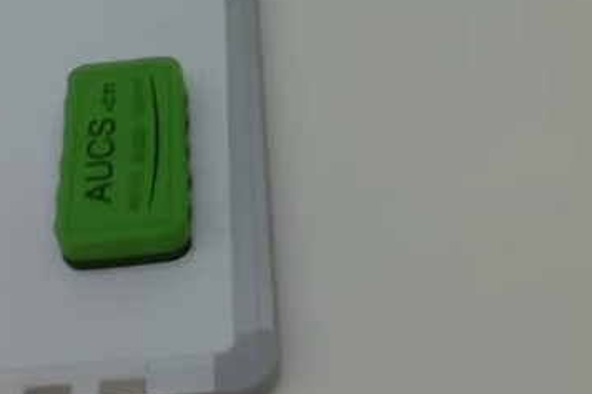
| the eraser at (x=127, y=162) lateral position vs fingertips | left by 2 in |
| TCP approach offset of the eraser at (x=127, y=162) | 12 in |
